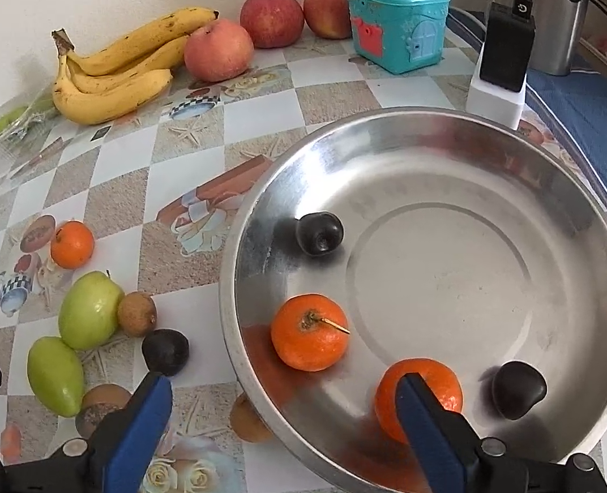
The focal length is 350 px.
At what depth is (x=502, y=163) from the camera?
204 mm

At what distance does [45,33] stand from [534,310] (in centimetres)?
62.2

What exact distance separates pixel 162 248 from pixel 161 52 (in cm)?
25.5

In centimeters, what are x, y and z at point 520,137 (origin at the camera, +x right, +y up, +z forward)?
(14.5, 7.7, 19.2)

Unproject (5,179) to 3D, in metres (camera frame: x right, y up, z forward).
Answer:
(-0.390, 0.104, 0.330)

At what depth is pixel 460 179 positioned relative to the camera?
0.708 feet

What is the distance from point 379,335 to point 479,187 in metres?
0.125

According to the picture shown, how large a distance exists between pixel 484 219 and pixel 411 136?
72 mm

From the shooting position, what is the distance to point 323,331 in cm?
14.6

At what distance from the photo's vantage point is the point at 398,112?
0.213 metres

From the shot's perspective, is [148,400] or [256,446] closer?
[148,400]

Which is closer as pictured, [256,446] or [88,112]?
[256,446]

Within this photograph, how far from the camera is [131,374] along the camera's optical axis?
17.7cm

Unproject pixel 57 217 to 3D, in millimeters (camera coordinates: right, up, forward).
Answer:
(-224, 33, 261)

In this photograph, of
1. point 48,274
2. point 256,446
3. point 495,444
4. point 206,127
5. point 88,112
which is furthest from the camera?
point 88,112

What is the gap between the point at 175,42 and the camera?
1.077 feet

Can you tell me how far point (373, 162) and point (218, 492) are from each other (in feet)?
0.706

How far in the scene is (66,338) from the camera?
166 millimetres

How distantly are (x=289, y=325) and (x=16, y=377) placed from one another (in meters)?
0.222

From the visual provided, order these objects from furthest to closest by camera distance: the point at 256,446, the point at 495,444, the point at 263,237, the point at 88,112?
the point at 88,112
the point at 263,237
the point at 256,446
the point at 495,444

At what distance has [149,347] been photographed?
0.547ft

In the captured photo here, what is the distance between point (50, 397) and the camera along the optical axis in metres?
0.146

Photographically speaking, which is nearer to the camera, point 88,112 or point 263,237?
point 263,237
